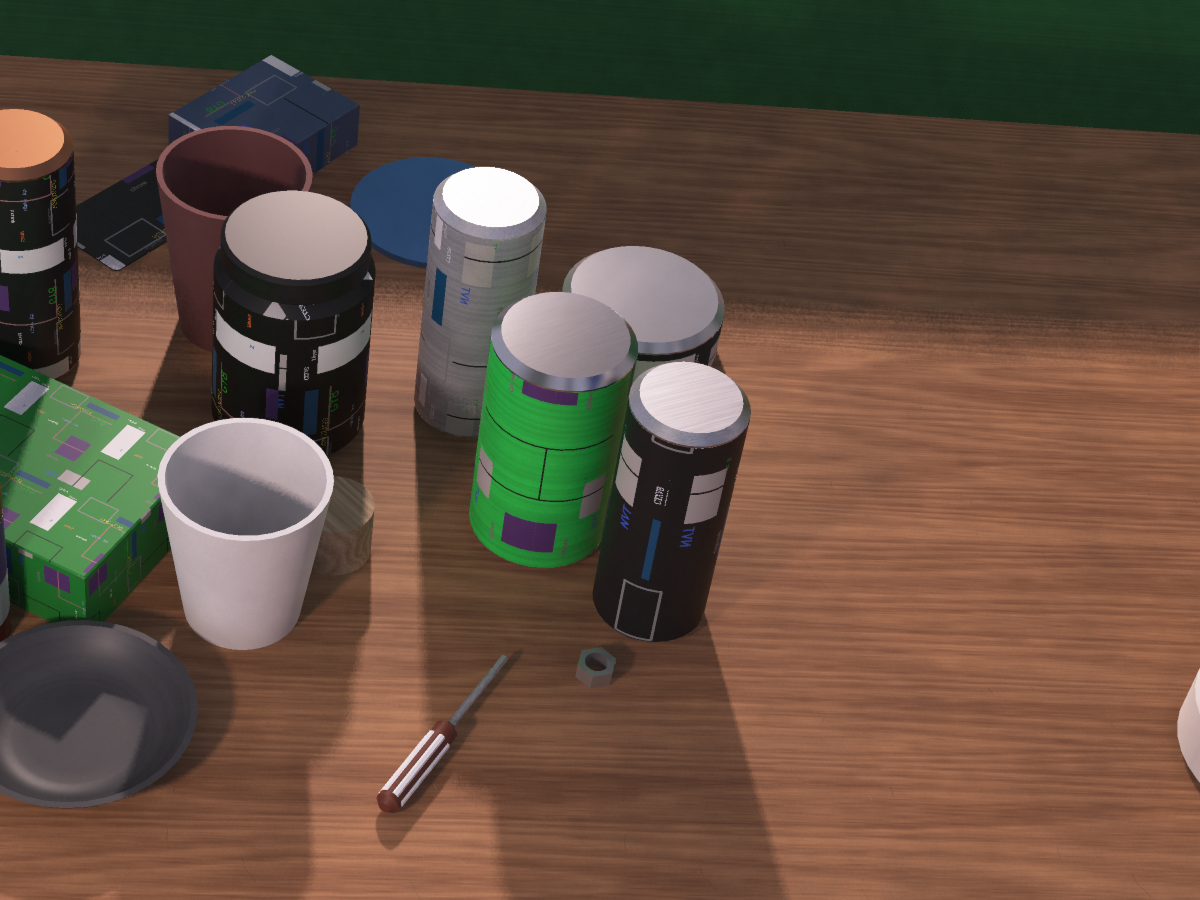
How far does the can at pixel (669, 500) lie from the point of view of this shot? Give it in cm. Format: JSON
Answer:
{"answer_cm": 98.7}
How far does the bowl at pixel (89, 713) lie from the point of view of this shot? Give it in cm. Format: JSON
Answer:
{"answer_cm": 98.0}
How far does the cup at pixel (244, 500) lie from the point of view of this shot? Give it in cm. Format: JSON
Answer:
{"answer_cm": 103.3}
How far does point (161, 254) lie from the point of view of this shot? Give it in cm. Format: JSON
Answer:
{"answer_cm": 120.9}
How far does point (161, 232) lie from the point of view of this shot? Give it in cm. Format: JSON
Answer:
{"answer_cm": 122.1}
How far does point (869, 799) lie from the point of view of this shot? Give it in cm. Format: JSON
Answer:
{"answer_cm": 100.6}
